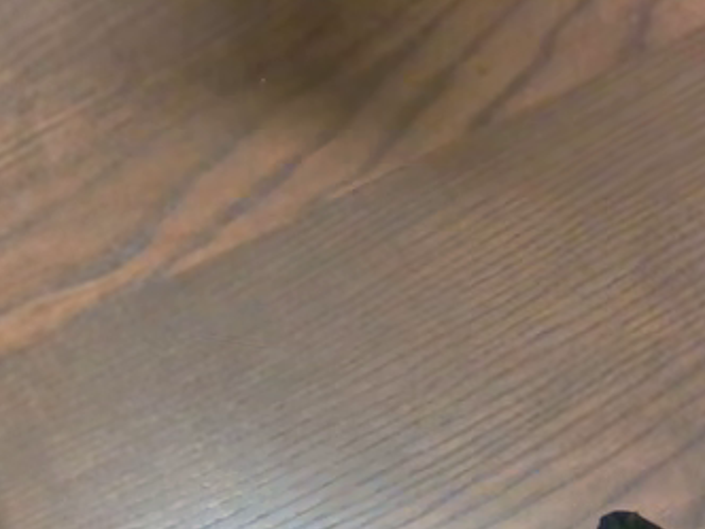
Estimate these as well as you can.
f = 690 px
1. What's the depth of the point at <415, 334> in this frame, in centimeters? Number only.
29.1
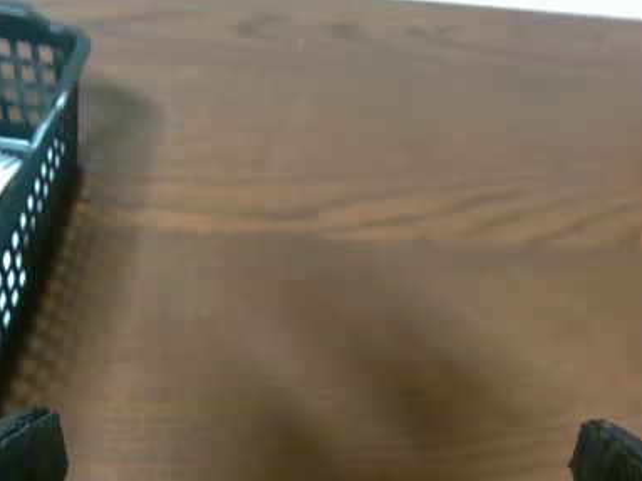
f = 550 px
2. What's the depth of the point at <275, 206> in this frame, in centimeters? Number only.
36.0
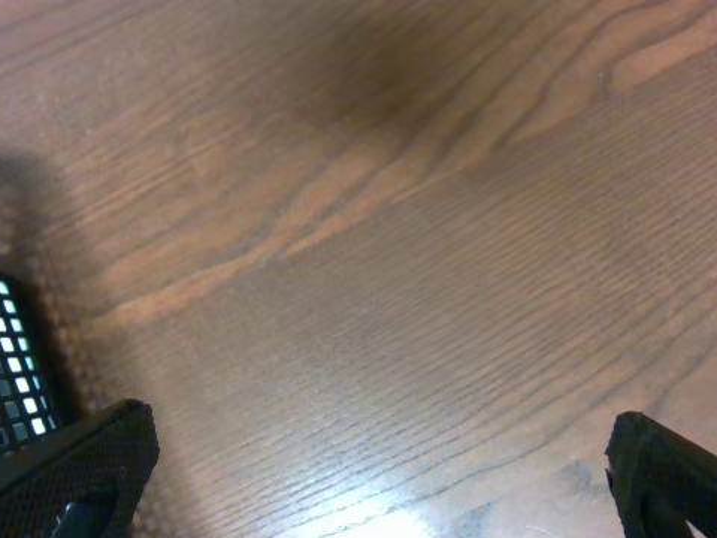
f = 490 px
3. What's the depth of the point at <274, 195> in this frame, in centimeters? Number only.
30.4
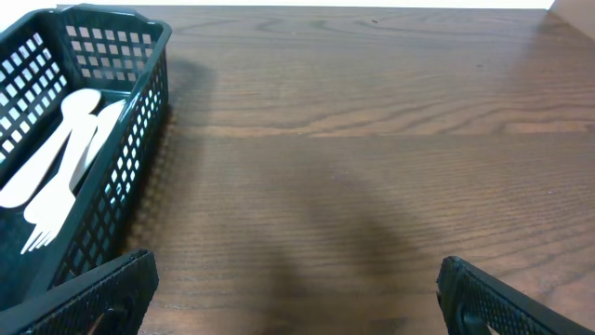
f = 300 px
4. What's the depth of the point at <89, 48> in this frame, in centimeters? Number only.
31.5
